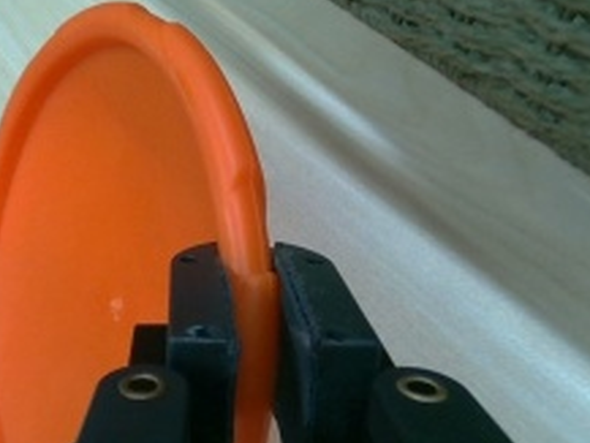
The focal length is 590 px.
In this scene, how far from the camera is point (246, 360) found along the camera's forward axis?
8.6 cm

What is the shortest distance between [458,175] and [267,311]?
0.395ft

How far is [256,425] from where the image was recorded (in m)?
0.087

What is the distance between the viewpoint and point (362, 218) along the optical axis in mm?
192

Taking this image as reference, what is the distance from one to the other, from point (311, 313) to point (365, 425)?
15 mm

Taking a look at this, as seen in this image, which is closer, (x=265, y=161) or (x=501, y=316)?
(x=501, y=316)

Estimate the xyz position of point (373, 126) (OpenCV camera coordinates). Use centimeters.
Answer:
(2.5, -3.1, 20.5)

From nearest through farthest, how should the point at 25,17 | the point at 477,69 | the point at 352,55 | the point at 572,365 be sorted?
the point at 572,365
the point at 477,69
the point at 352,55
the point at 25,17

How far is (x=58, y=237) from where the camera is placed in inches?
7.19

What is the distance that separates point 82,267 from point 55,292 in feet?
0.043

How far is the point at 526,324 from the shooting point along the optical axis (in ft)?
0.565

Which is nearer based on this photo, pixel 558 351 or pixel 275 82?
pixel 558 351

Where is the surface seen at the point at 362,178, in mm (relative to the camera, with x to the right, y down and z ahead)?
(21, -14, 198)

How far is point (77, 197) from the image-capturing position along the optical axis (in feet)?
0.596

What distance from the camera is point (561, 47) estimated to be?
6.38 inches

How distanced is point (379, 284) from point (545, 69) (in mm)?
71

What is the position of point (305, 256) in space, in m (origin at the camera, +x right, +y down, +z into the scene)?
(0.001, 0.006, 0.099)

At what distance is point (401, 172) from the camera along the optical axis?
0.197 m

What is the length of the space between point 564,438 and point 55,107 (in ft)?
0.566

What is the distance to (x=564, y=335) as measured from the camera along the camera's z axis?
0.556 ft

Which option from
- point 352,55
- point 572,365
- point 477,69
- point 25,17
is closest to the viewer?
point 572,365

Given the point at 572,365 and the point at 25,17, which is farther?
the point at 25,17

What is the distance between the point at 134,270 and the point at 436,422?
0.409 ft
